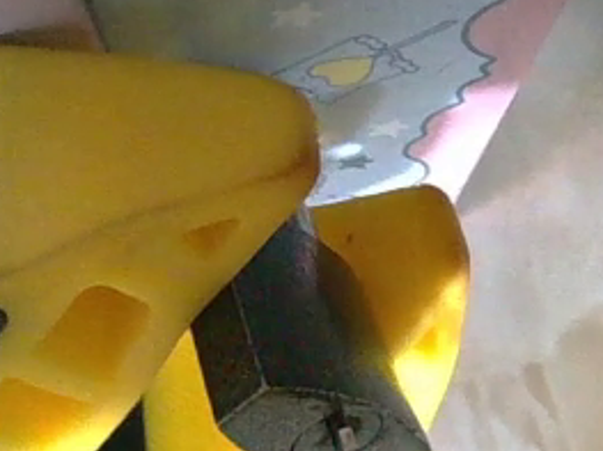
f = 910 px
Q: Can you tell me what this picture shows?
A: It shows my yellow gripper fingers around a dark grey object with a round, slotted detail on its end, near a pale surface printed with cartoon drawings.
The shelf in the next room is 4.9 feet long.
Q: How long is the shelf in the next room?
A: 4.9 feet
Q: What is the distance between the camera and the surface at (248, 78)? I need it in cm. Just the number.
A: 10.0
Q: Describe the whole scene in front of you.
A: My two yellow gripper fingers are in the foreground, with a dark, angular object between them that has a circle and a slot on its end face. Behind them is a pale bluish-grey item printed with stars and line drawings, edged by a wavy pink border. To the right is a pale, blotchy surface.
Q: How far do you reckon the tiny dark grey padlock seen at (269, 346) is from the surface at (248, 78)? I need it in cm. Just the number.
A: 2.9
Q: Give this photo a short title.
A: Dark object between yellow gripper fingers
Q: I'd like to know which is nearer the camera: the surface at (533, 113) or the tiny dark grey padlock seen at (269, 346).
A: tiny dark grey padlock seen at (269, 346)
